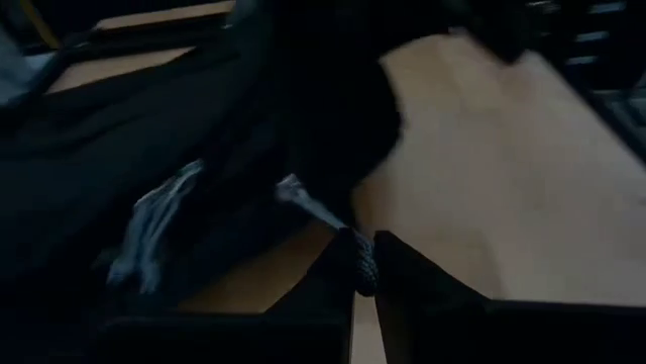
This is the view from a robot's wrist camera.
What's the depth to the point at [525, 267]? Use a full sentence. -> The point at [525, 267] is at a depth of 25.1 centimetres.
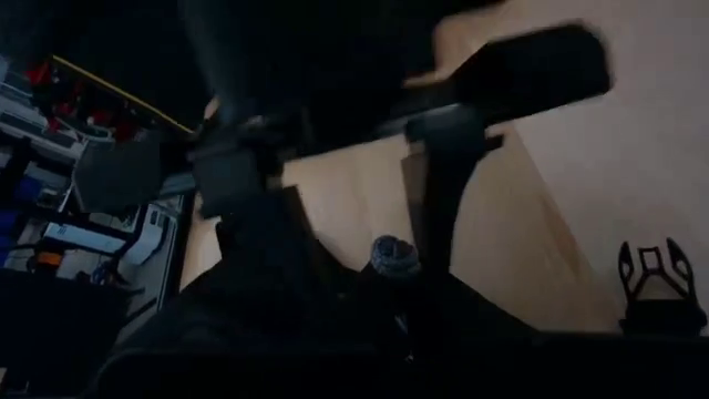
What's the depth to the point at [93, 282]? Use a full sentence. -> The point at [93, 282] is at a depth of 345.2 centimetres.
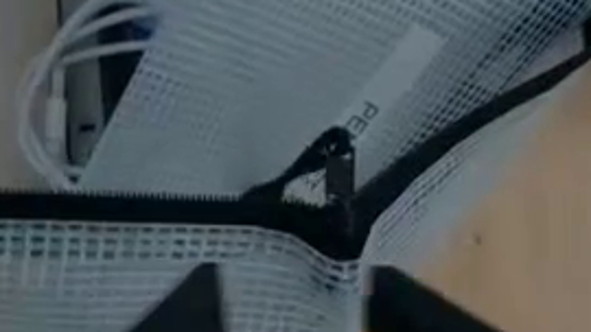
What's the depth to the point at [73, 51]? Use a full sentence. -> The point at [73, 51] is at a depth of 32.3 centimetres.
